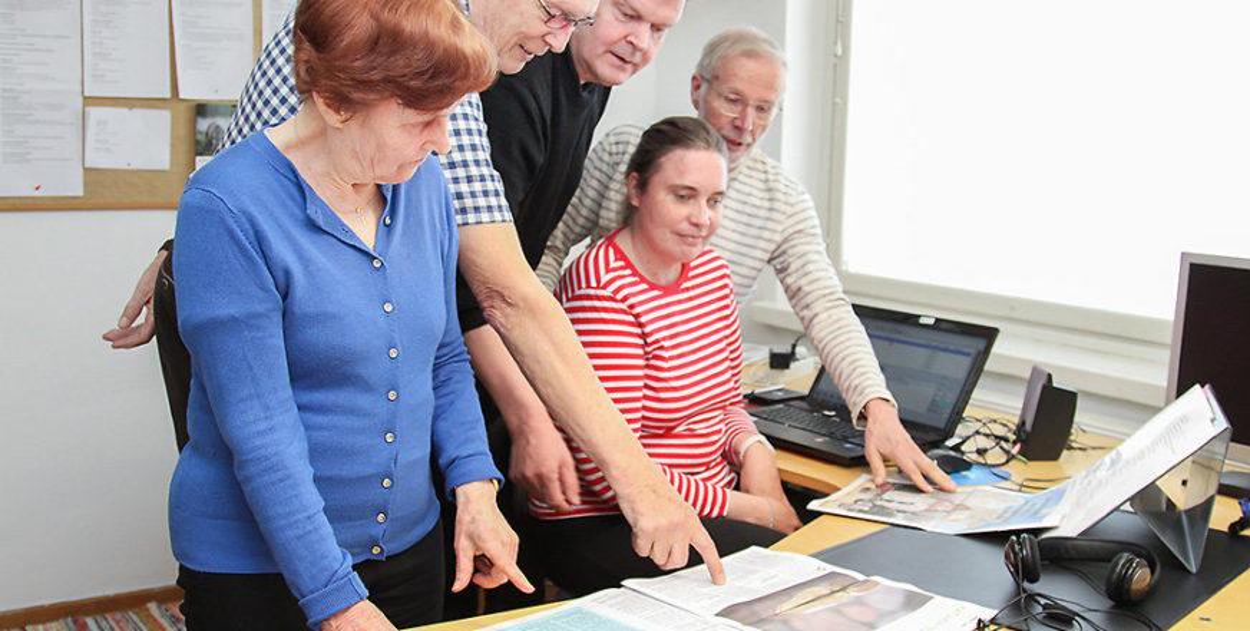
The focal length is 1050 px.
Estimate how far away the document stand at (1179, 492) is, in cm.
150.1
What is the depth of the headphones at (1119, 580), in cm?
137.2
